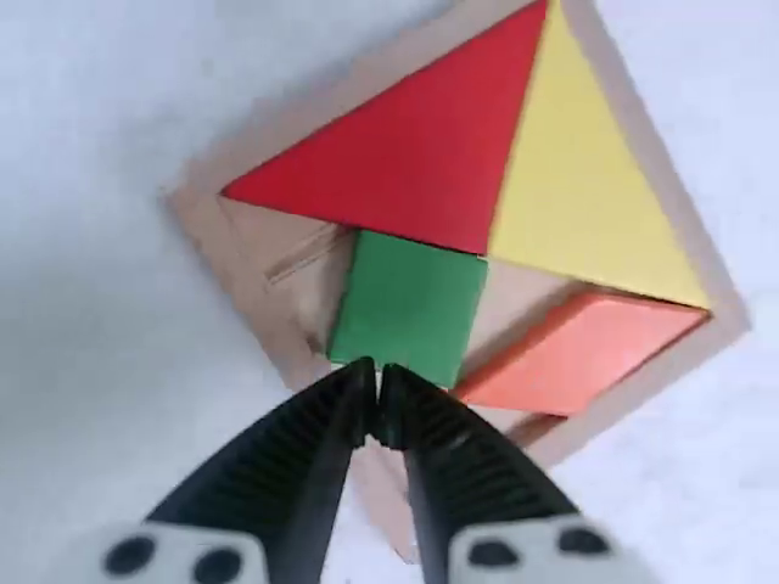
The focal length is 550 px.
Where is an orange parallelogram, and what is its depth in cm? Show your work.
Pixel: (571, 353)
Opposite edges: (549, 310), (607, 389)
Size in the image = sqrt((607 - 549)**2 + (389 - 310)**2) = 98 px
Physical size ~ 2.8 cm
Depth = focal length * physical size / size in the image = 550 * 2.8 / 98 = 15.7 cm
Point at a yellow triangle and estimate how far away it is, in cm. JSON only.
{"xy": [579, 184], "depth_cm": 14.8}
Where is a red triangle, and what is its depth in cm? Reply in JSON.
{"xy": [415, 147], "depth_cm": 14.1}
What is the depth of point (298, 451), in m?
0.096
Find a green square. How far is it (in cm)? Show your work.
Pixel: (407, 303)
Opposite edges: (345, 295), (472, 324)
Size in the image = sqrt((472 - 345)**2 + (324 - 295)**2) = 130 px
Physical size ~ 3.5 cm
Depth = focal length * physical size / size in the image = 550 * 3.5 / 130 = 14.8 cm
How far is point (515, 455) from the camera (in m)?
0.094
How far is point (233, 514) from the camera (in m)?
0.082
